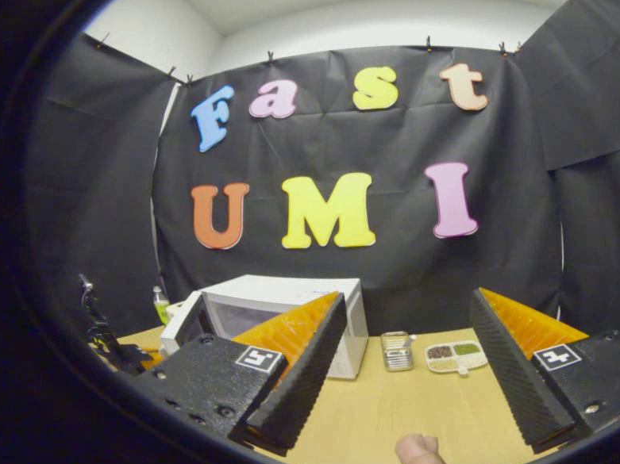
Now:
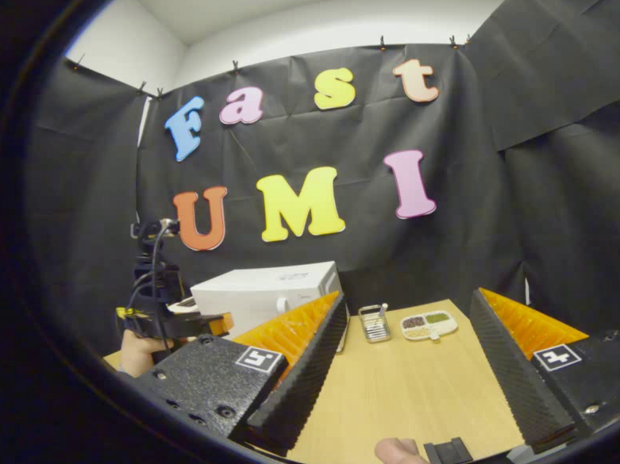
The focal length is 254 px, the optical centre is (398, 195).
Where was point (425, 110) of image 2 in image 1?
[473, 120]
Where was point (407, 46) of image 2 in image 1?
[455, 49]
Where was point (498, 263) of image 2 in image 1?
[535, 292]
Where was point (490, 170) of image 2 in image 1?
[538, 191]
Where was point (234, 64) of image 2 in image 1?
[269, 55]
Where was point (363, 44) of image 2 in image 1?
[408, 44]
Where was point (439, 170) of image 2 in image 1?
[484, 187]
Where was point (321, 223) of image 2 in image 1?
[349, 234]
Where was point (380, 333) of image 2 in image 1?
[401, 361]
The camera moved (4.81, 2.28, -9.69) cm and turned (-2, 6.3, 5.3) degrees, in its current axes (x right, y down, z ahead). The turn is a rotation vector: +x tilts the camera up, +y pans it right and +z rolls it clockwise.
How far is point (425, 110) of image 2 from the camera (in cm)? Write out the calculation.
In image 1: (473, 120)
Lens distortion: too large to triangulate
Depth by eye ≈ 112.4 cm
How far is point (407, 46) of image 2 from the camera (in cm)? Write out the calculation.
In image 1: (455, 49)
Lens distortion: too large to triangulate
Depth by eye ≈ 119.9 cm
